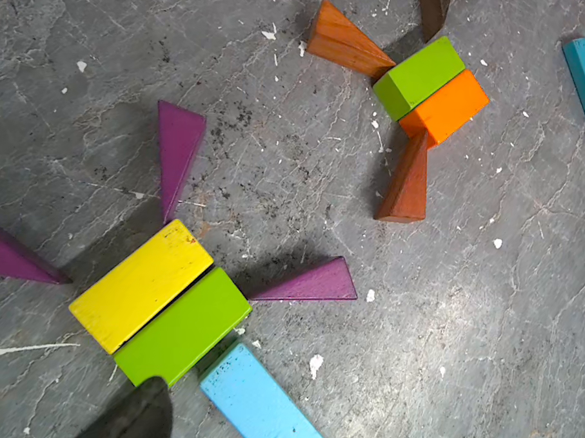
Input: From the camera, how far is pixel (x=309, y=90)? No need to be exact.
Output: 30 centimeters
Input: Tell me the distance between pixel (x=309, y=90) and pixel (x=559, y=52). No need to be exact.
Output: 25 centimeters
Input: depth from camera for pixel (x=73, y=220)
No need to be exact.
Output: 26 centimeters
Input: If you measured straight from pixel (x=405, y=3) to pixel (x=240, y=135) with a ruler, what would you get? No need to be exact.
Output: 17 centimeters
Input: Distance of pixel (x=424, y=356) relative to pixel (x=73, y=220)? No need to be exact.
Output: 22 centimeters
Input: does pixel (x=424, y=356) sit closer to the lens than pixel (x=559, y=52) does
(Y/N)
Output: Y
